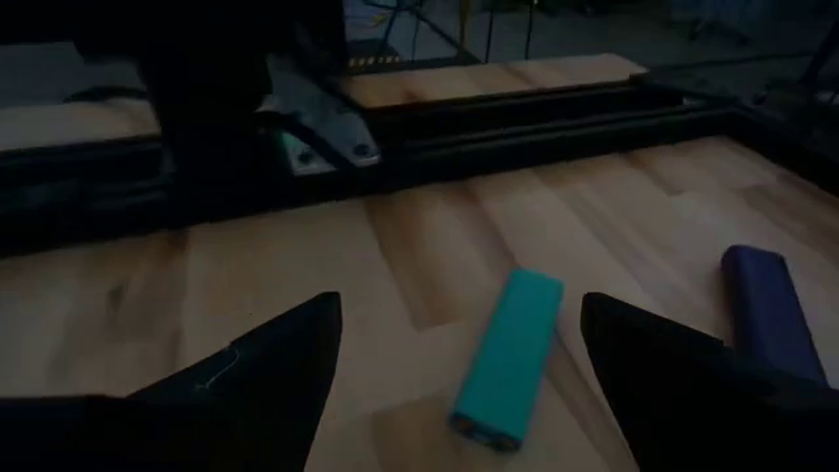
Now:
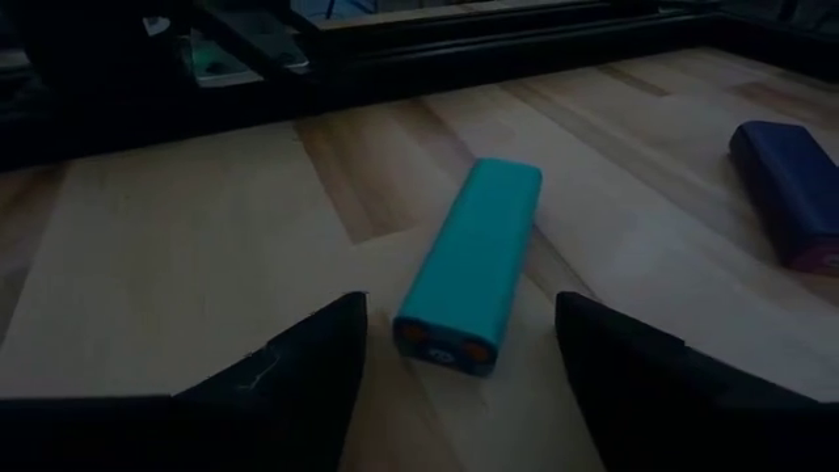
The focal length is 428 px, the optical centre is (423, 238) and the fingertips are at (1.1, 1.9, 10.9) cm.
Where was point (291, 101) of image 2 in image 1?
[363, 184]
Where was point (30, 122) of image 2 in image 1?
[167, 207]
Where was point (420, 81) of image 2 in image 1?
[468, 167]
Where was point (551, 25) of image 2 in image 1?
[583, 111]
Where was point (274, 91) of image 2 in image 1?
[350, 176]
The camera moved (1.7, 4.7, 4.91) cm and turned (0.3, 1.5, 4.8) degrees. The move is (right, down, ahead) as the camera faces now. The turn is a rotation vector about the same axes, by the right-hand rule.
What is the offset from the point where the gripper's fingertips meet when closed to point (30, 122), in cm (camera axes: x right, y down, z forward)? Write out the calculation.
In image 1: (167, 207)
Lens distortion: small
Without the rotation = (167, 207) rotated by (-0.3, -1.5, -4.8) degrees = (150, 231)
Disparity in x = 150 - 30 = 120 px
Pixels from centre = 150 - 423 = -273 px
Depth = (focal length × move right - pixels from centre × move ahead) / disparity = (428 × 1.7 - (-273) × 4.91) / 120 = (727.6 - (-1340.43)) / 120 = 2068.03 / 120 = 17.2 cm
Right of the camera ≈ -16.0 cm
Down from the camera ≈ -4.7 cm
Offset = (right, down, depth) - fingertips = (-16.0, -4.7, 17.2) - (1.1, 1.9, 10.9) = (-17.1, -6.6, 6.3) cm
Between the fingers? no
